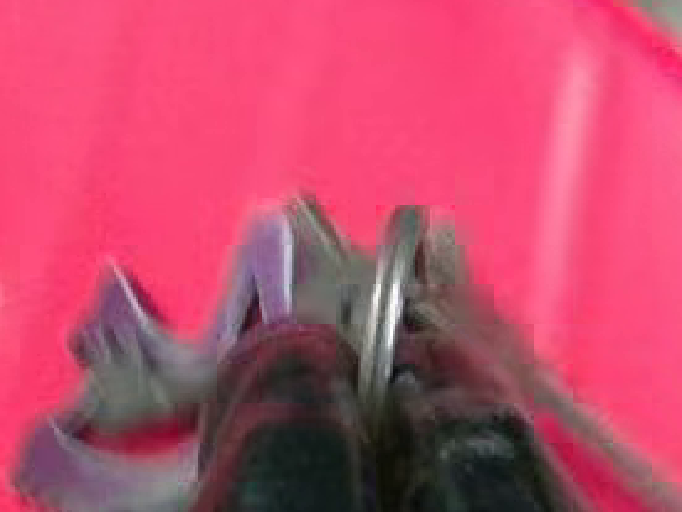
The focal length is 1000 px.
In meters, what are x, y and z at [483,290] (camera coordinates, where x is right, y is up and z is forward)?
(0.018, -0.005, 0.128)

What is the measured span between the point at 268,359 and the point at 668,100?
3.21 inches

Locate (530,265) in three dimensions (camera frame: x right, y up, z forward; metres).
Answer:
(0.024, -0.001, 0.127)

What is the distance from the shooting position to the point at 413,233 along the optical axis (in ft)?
0.361

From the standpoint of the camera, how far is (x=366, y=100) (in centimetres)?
15.7

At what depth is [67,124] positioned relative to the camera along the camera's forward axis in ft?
0.635

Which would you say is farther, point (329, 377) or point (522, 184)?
point (522, 184)

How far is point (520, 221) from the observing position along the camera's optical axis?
5.15 inches

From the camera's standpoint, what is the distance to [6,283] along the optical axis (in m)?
0.179

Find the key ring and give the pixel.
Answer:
[391,302]

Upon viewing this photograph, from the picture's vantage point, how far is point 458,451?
2.66 inches

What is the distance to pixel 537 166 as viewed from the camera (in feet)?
0.442

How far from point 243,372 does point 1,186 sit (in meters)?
0.127

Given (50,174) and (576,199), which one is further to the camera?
(50,174)

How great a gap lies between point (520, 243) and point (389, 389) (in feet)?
0.162

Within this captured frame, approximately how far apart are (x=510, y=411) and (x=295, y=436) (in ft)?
0.054

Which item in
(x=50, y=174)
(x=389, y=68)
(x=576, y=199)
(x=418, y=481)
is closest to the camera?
(x=418, y=481)

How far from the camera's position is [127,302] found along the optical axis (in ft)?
0.506
